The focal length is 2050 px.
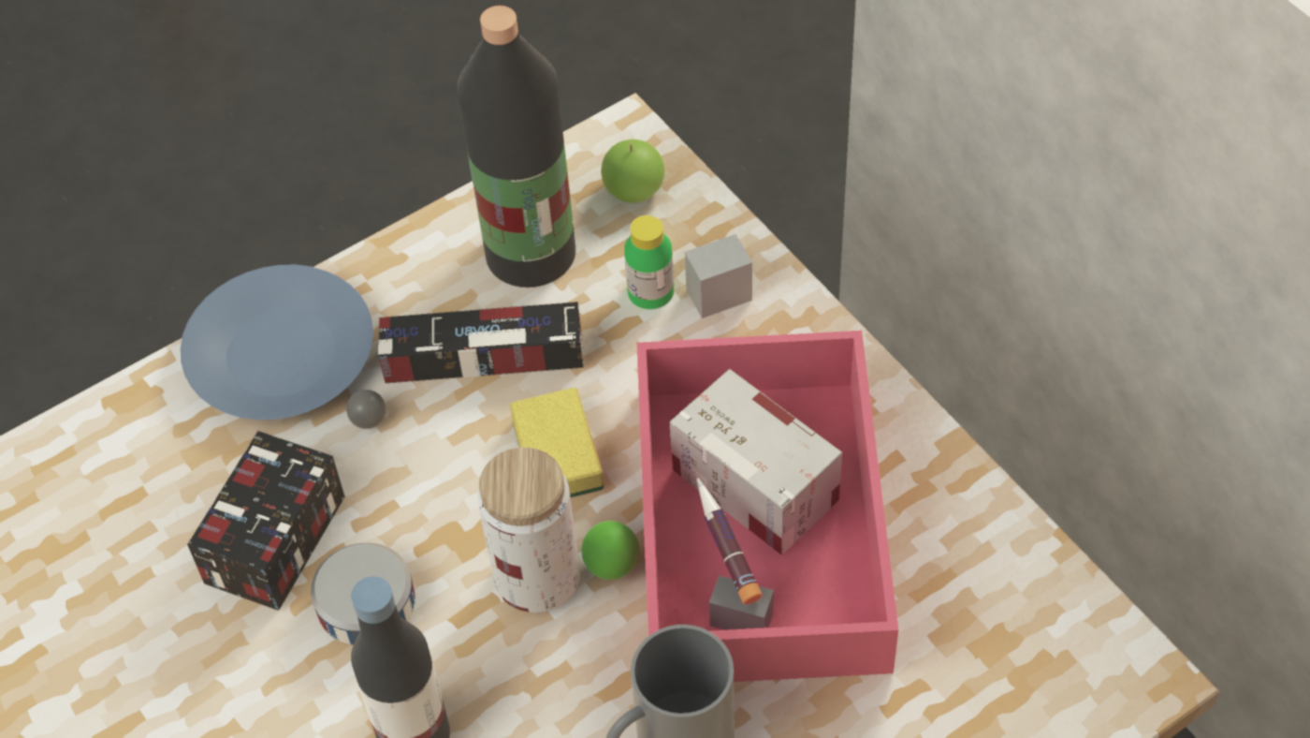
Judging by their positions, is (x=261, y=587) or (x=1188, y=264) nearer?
(x=261, y=587)

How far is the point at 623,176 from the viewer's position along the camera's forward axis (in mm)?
1964

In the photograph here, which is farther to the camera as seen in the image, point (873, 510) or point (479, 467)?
point (479, 467)

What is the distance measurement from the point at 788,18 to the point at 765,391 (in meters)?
1.413

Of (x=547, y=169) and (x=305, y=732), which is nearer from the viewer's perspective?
(x=305, y=732)

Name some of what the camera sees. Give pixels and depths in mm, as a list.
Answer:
- bottle (394, 668): 1541 mm

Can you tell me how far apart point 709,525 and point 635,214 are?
0.409 meters

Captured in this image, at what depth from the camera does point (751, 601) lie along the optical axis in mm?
1687

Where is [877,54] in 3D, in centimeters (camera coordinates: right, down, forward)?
(24.5, -34.6, 225.6)

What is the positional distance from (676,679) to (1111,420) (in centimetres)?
75.7

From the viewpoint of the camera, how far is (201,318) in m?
1.918

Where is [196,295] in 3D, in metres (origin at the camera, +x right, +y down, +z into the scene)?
(-0.646, -0.103, 2.883)

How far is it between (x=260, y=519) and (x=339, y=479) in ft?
0.299

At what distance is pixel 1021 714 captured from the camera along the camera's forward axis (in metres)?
1.671

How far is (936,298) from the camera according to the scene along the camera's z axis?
2431mm

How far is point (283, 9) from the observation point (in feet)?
10.538

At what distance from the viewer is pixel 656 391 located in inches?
73.31

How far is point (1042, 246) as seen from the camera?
2.162 m
